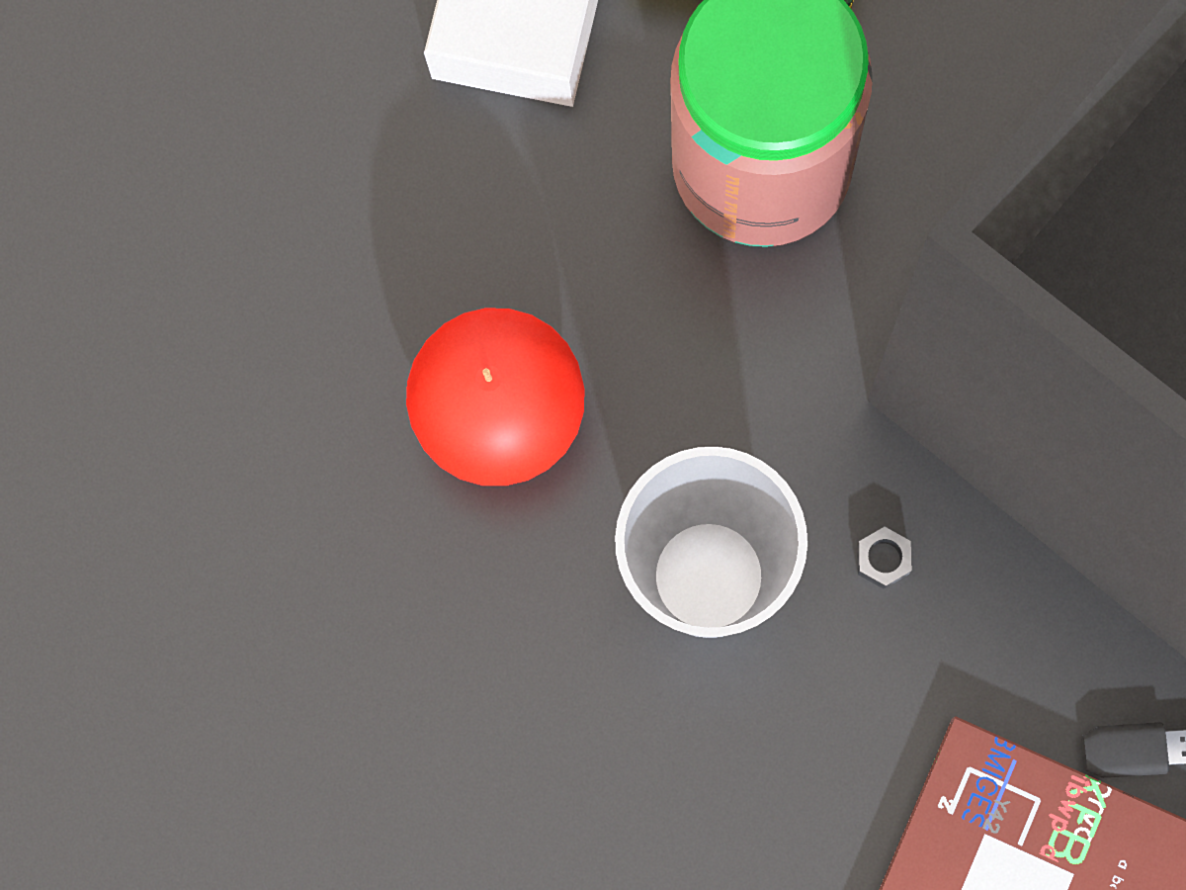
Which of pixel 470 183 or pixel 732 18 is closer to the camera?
pixel 732 18

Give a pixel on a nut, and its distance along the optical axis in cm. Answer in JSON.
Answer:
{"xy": [890, 540], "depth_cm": 84.2}

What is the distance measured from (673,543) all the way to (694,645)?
0.128 ft

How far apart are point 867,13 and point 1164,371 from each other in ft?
0.60

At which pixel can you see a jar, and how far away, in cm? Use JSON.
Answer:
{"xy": [768, 115], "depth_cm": 76.6}

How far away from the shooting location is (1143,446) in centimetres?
66.5

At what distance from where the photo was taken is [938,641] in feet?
2.77

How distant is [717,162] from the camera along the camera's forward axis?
788 mm

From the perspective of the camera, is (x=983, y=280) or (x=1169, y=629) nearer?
(x=983, y=280)

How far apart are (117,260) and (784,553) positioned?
0.959ft

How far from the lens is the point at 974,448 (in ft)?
2.64

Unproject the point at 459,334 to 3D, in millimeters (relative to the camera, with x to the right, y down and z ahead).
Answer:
(-49, -40, 816)

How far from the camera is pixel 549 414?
812 mm

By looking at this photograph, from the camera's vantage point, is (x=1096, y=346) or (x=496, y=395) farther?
(x=496, y=395)

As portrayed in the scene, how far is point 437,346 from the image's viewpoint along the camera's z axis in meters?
0.82

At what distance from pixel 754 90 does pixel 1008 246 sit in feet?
0.35

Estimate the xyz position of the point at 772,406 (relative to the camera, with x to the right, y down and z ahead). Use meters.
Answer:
(0.069, -0.015, 0.863)

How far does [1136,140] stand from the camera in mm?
875

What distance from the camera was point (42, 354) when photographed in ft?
2.88
